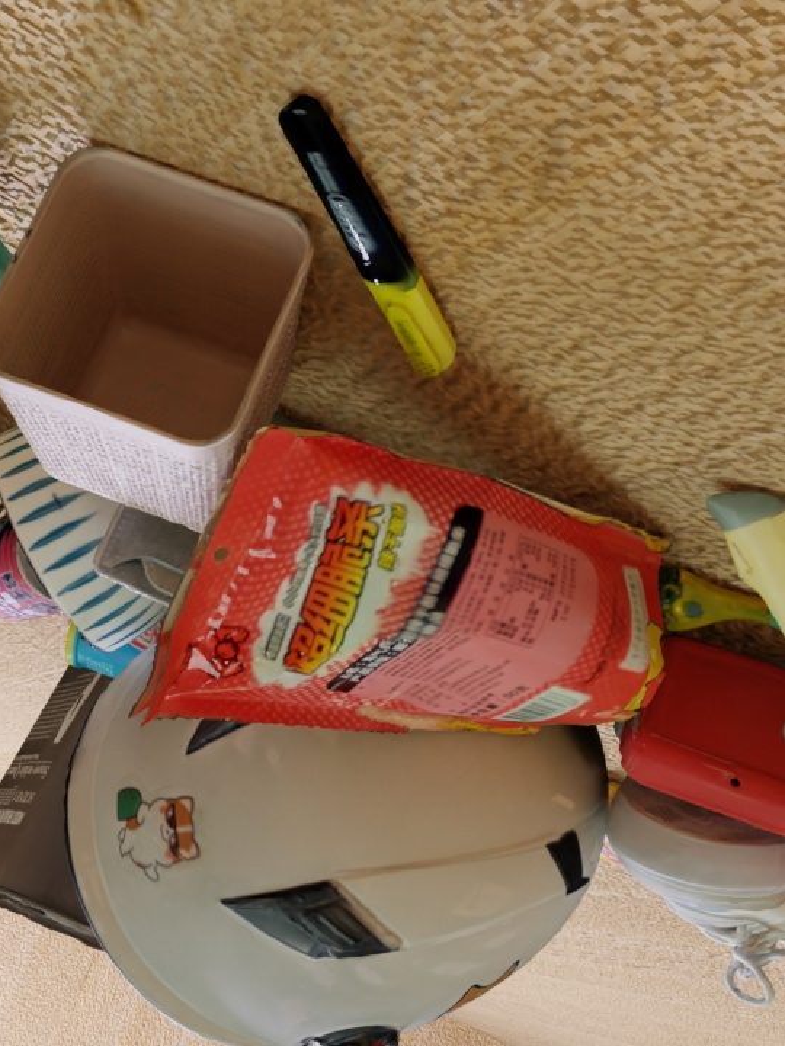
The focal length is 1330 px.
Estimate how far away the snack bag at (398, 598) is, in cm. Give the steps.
Opposite edges: (164, 619), (662, 656)
Actual span ≈ 18.7 cm
Span in pixels = sqrt((662 - 164)^2 + (656 - 619)^2) = 499 px
Depth = focal length * actual span / span in pixels = 1330 * 18.7 / 499 = 49.8 cm
